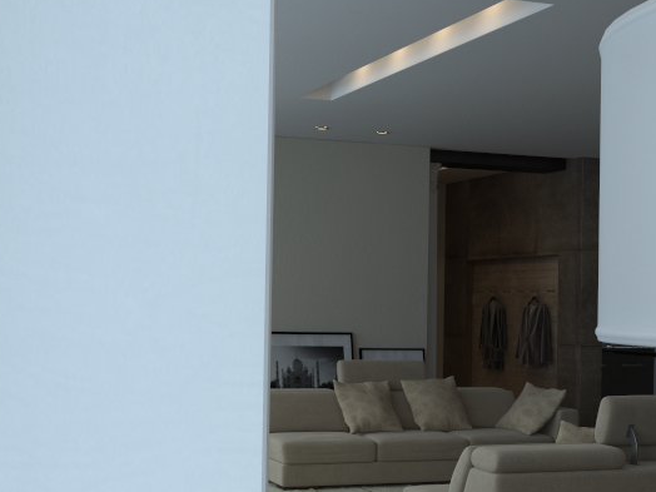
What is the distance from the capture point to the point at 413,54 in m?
7.47

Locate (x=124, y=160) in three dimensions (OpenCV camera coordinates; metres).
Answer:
(-0.12, -0.05, 0.63)

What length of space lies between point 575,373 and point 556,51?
5543 millimetres

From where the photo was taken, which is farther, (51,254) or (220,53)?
(220,53)

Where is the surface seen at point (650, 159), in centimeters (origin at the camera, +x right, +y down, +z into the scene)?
(34, -9, 121)

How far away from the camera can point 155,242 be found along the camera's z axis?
0.63 m

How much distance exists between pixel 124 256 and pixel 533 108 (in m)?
8.67

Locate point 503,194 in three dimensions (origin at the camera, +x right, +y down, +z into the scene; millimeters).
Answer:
(2058, -599, 13297)

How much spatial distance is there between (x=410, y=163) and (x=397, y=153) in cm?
17

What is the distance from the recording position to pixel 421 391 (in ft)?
30.1

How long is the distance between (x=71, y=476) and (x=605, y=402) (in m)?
5.61

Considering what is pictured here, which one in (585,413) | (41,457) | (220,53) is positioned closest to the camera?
(41,457)

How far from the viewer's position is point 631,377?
14.8m

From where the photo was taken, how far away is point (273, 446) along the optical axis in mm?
8315

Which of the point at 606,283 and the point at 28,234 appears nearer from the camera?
the point at 28,234

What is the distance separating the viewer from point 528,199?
42.0 feet

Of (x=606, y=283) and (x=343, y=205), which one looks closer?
(x=606, y=283)

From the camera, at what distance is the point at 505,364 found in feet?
43.7

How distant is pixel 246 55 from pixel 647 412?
569cm

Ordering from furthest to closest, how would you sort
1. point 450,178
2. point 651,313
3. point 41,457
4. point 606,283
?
point 450,178 → point 606,283 → point 651,313 → point 41,457

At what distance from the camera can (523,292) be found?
13007mm

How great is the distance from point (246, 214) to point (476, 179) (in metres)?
13.4

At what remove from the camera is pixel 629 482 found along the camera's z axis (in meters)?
5.73
